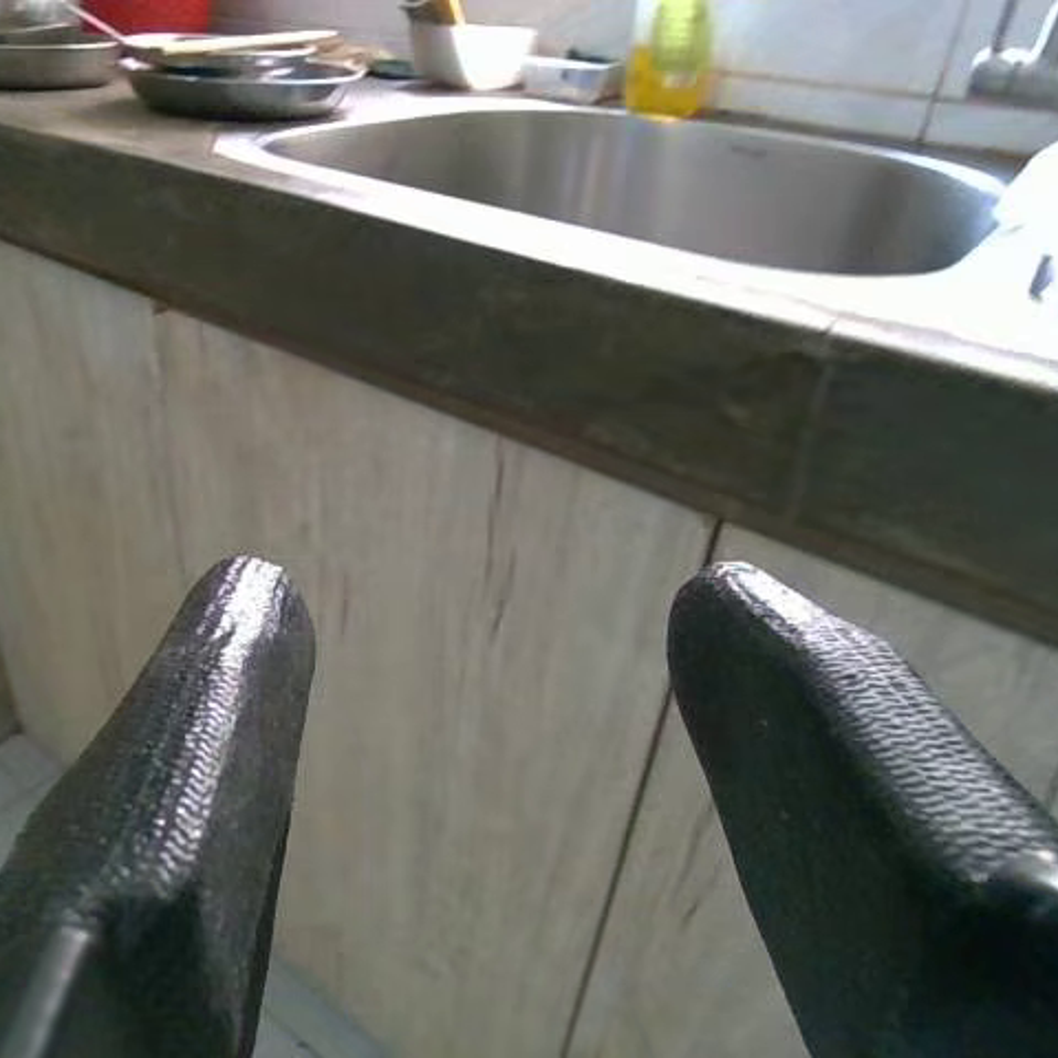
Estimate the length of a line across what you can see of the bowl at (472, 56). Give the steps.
Actual size ≈ 11.3 cm
Endpoints: (412, 55), (524, 58)
Apparent size = sqrt((524 - 412)^2 + (58 - 55)^2) = 112 px
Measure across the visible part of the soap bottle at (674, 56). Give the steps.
Actual size ≈ 7.2 cm
Endpoints: (630, 53), (711, 60)
Apparent size = sqrt((711 - 630)^2 + (60 - 53)^2) = 81 px
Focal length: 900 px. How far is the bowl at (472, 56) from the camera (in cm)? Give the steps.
Depth = focal length * actual size / apparent size = 900 * 11.3 / 112 = 90.8 cm
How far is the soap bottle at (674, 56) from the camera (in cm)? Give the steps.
Depth = focal length * actual size / apparent size = 900 * 7.2 / 81 = 80.0 cm
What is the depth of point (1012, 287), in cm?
38.4
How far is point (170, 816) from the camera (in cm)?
6.1
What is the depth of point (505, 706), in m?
0.516
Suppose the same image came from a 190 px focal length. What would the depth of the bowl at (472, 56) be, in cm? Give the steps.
Depth = focal length * actual size / apparent size = 190 * 11.3 / 112 = 19.2 cm
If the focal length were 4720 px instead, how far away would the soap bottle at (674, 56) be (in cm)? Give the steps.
Depth = focal length * actual size / apparent size = 4720 * 7.2 / 81 = 419.6 cm
